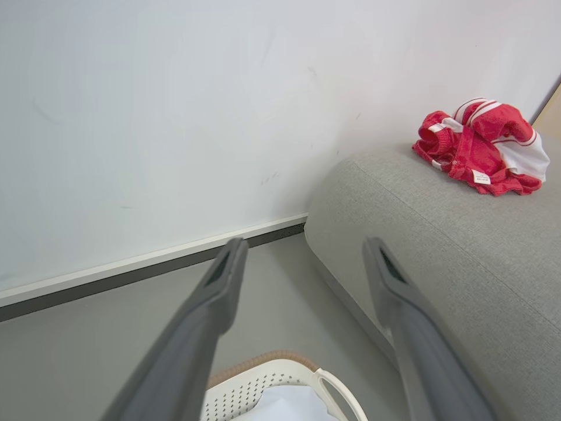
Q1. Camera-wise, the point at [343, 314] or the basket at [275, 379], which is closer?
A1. Of the point at [343, 314] and the basket at [275, 379], the one in front from the camera's view is the basket at [275, 379].

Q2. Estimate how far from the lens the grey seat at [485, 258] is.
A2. From where the picture was taken, the grey seat at [485, 258] is about 0.37 meters away.

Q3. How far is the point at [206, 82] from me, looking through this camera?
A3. In this image, the depth of the point at [206, 82] is roughly 0.46 meters.

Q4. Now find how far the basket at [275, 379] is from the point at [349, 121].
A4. The distance separating the point at [349, 121] and the basket at [275, 379] is roughly 0.56 meters.

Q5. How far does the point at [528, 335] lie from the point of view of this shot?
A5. From the lens, the point at [528, 335] is about 0.32 meters away.

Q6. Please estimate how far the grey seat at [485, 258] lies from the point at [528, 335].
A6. The grey seat at [485, 258] and the point at [528, 335] sit about 0.11 meters from each other.

